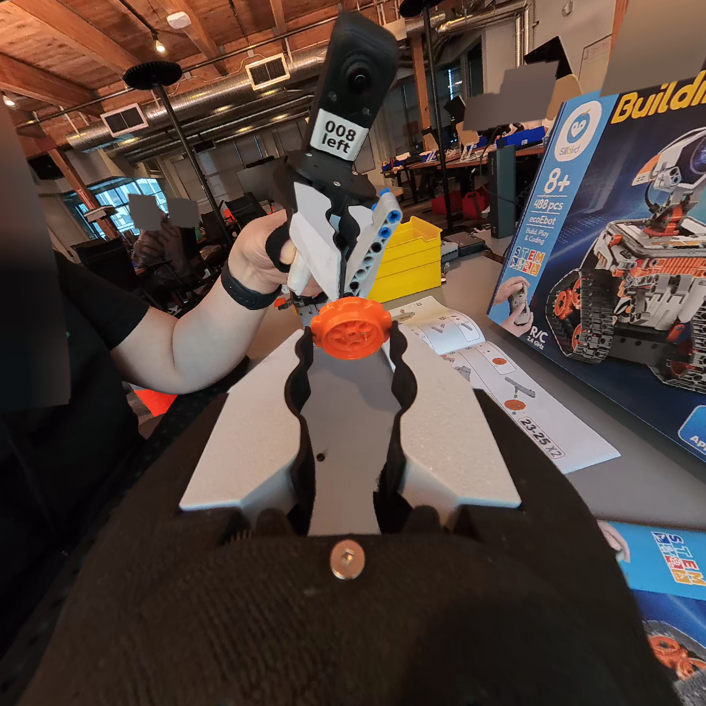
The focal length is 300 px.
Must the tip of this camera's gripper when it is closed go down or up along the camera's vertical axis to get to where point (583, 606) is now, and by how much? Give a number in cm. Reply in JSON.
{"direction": "down", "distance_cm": 5.4}

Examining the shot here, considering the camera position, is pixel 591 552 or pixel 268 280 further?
pixel 268 280

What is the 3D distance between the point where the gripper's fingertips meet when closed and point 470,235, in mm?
680

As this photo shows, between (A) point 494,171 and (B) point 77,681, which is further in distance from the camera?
(A) point 494,171

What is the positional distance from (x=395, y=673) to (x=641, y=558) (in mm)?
210

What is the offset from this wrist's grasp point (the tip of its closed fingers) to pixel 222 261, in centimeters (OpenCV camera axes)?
(-187.5, -130.7, 411.0)

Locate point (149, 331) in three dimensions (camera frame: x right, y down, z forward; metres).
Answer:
(-0.269, -0.029, 0.393)

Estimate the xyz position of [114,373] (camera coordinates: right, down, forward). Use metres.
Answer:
(-0.300, 0.026, 0.373)

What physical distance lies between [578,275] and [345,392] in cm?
26.4

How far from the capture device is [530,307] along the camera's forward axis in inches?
12.35

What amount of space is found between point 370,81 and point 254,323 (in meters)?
0.268

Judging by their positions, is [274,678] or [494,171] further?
[494,171]

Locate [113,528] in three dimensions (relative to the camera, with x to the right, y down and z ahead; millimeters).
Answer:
(-47, 35, 58)

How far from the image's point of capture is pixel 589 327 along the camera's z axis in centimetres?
24.9

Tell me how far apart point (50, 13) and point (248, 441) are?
5.762 m

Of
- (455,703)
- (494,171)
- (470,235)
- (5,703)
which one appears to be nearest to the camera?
(455,703)

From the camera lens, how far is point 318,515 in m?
0.244

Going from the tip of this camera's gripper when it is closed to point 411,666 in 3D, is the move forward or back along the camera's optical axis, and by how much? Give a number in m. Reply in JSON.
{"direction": "back", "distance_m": 0.114}

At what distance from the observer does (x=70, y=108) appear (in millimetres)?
4582

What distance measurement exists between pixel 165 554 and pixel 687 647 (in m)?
0.226

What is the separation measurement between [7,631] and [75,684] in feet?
1.095

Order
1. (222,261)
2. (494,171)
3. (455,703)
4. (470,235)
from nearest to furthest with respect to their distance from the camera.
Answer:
(455,703) → (494,171) → (470,235) → (222,261)

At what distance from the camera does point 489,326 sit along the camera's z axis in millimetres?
406

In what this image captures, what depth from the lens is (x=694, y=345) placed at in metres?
0.183

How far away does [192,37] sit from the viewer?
163.00 inches

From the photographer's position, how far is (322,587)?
0.047 meters

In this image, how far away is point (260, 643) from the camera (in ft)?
0.136
